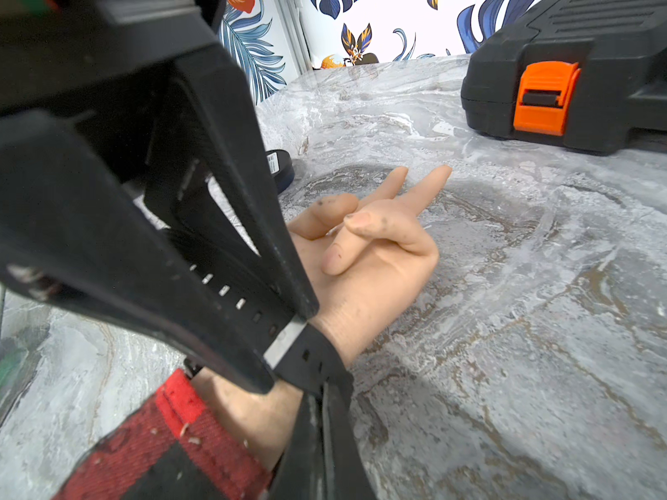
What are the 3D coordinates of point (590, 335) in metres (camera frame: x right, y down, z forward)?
(0.133, 0.041, 0.151)

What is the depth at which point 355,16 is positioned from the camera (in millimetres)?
584

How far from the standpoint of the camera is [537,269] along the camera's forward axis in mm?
182

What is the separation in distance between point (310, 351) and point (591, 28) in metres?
0.28

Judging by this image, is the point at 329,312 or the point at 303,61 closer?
the point at 329,312

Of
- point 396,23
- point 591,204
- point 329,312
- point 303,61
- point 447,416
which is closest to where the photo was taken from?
point 329,312

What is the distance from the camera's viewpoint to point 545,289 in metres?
0.17

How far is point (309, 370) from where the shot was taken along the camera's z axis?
0.317ft

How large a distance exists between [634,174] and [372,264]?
0.22m

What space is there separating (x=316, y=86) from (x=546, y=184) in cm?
46.8

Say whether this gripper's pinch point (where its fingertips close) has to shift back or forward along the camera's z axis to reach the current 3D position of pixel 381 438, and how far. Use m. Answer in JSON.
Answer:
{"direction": "forward", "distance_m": 0.046}

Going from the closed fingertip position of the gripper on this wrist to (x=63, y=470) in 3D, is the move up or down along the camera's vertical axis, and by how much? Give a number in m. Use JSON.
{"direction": "down", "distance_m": 0.080}

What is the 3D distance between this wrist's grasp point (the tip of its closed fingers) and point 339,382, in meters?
0.009

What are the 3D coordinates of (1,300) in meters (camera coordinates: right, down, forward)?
(-0.396, 0.057, 0.319)

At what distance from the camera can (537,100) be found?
0.23 metres

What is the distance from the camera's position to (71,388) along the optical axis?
0.21 m

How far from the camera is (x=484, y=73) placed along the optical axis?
24.6cm

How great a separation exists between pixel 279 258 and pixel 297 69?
31.31 inches

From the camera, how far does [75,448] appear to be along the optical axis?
0.18 meters

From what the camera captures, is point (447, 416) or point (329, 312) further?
point (447, 416)

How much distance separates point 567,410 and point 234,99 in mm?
180

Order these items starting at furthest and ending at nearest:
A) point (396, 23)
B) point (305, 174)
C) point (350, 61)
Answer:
1. point (350, 61)
2. point (396, 23)
3. point (305, 174)

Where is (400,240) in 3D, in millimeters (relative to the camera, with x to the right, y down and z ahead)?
(31, -4, 131)

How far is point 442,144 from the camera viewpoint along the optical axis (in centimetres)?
30.3

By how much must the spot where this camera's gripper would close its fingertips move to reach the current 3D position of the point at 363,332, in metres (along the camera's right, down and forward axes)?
(0.016, -0.015, 0.028)

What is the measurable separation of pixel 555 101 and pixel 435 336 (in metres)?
0.19

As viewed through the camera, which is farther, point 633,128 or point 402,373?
point 633,128
